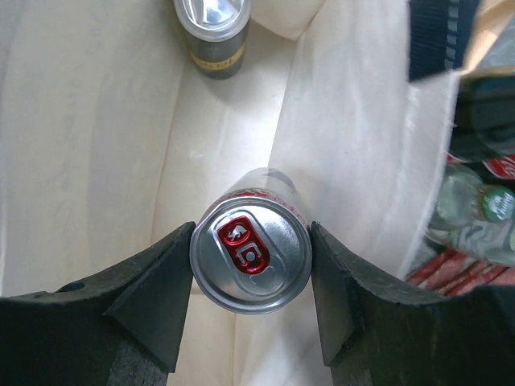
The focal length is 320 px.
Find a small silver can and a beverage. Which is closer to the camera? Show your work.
Small silver can: pixel (251, 244), depth ≈ 12.8 cm
Beverage: pixel (465, 200), depth ≈ 24.4 cm
Depths: 12.8 < 24.4
Closer to the camera: small silver can
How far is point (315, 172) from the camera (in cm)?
24.2
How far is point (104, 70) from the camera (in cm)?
20.4
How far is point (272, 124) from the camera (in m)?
0.372
